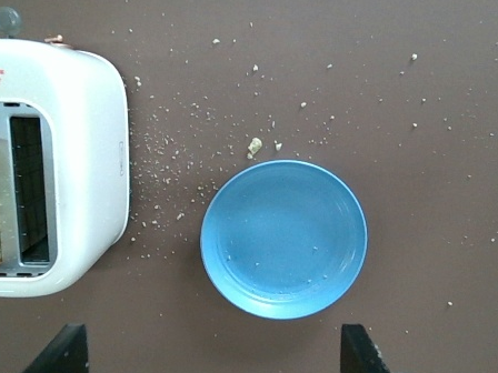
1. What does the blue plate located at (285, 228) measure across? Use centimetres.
19.7 centimetres
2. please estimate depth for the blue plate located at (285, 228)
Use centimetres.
53.0 centimetres
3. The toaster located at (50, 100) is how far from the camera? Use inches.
13.6 inches
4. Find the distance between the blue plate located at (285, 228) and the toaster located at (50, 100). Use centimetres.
30.5 centimetres
